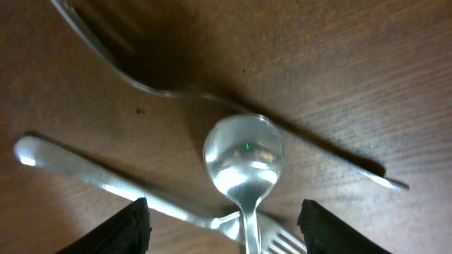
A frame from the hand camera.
EE-frame delta to the fork at (282,240)	2 inches to the right, 2 inches down and 1 inch forward
